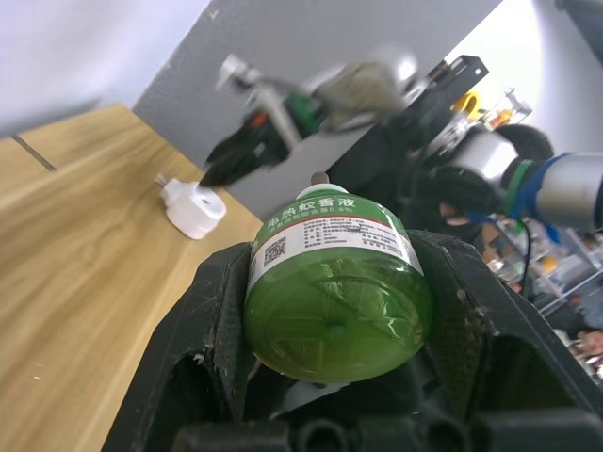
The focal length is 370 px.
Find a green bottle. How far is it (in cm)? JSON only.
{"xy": [337, 303], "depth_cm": 7.2}
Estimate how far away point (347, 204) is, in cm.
8.5
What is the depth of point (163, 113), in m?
0.728
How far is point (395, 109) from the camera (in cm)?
32.9
